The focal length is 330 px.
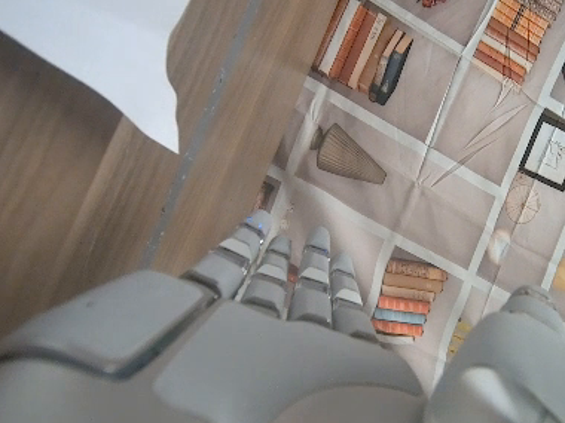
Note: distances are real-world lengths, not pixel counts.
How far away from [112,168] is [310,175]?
0.376 meters

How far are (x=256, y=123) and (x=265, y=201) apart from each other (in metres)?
0.172

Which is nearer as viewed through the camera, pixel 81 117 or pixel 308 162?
pixel 81 117

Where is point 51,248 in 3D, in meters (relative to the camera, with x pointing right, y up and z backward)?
(-0.108, -0.018, -0.190)

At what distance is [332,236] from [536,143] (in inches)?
15.58

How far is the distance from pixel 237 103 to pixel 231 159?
60mm

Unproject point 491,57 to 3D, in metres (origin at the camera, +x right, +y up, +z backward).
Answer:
(0.364, 0.252, -0.535)

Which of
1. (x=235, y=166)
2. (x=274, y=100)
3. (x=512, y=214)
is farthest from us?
(x=512, y=214)

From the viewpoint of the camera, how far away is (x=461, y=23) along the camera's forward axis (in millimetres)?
546

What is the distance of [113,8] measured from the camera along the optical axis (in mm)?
169

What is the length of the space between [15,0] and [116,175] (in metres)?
0.098

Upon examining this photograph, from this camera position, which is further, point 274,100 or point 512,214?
point 512,214

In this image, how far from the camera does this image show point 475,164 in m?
0.528

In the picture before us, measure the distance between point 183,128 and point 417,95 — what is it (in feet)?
1.416

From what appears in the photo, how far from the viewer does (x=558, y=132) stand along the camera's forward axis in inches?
20.15

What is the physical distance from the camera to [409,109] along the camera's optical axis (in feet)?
1.798

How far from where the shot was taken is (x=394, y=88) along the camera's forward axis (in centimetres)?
55.3

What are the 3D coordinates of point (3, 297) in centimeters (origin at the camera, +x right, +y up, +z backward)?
(-11.9, -3.7, -17.5)

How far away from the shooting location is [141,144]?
0.745 ft

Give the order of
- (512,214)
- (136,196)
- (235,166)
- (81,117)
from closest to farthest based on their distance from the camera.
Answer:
(81,117) → (136,196) → (235,166) → (512,214)

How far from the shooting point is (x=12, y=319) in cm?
18.4

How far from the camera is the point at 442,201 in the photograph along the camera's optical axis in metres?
0.532

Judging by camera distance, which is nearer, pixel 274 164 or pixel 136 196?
pixel 136 196
